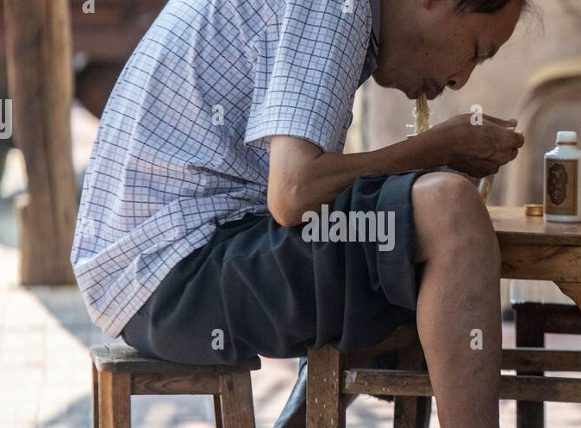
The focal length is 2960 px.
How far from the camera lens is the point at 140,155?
19.1 ft

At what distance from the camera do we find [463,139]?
230 inches

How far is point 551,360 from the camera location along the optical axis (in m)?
6.39

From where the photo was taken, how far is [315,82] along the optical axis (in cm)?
554

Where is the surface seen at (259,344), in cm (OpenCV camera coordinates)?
(-6, 26, 581)

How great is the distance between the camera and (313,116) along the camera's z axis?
552 centimetres

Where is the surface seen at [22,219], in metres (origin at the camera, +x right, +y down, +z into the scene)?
(-1.06, 0.02, 11.77)

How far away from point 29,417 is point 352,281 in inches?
113

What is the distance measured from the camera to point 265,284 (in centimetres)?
568

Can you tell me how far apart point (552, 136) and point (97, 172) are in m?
4.92

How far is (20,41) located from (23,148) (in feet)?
1.60

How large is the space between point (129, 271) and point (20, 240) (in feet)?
19.3

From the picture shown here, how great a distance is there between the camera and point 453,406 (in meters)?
5.65

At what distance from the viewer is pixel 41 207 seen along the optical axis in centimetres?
1184

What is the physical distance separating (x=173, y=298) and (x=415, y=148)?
560 millimetres

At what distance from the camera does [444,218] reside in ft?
18.1

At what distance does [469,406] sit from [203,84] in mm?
821

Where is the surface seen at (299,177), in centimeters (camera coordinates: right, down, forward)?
(2, -7, 554)
